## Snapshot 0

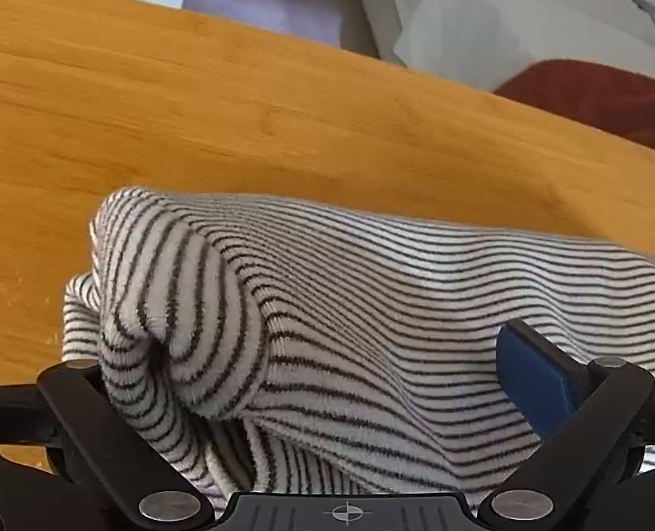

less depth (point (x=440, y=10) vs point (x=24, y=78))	point (x=24, y=78)
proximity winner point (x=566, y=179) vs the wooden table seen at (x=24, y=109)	the wooden table seen at (x=24, y=109)
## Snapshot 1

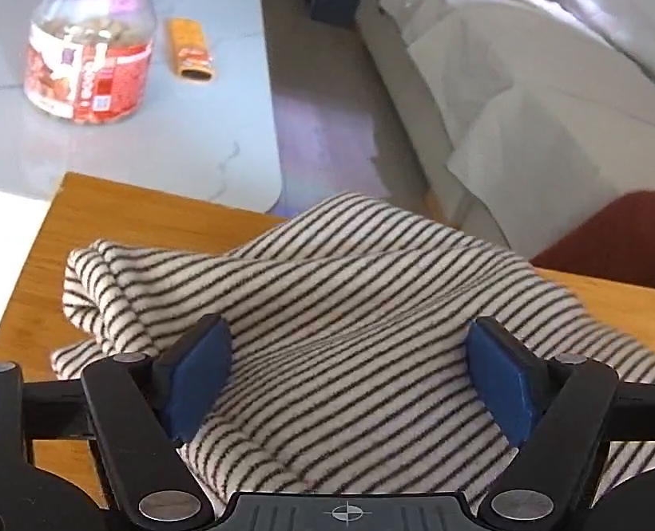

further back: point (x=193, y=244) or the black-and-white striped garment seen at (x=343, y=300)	point (x=193, y=244)
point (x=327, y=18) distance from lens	211.2 cm
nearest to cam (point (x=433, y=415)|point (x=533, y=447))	point (x=533, y=447)
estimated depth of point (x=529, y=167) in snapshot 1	90.1 cm
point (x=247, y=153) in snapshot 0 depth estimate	26.1 cm
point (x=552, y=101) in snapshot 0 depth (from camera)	65.1 cm
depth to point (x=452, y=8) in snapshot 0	93.8 cm
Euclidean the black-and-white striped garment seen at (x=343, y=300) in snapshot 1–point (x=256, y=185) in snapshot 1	35.5 cm
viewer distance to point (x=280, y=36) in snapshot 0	33.8 cm
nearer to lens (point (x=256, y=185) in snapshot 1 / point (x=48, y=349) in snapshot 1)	point (x=48, y=349) in snapshot 1
